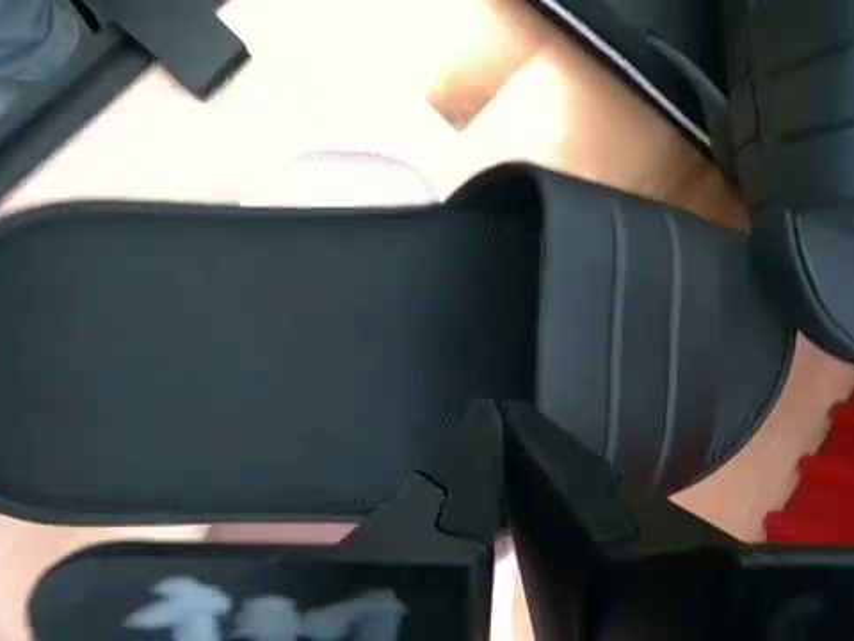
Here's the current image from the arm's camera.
(1) In a straight line, how far is the black wide-strap slide at (196, 364) from the fingertips in inches? Round it.
Solution: Around 4 in to the black wide-strap slide at (196, 364).
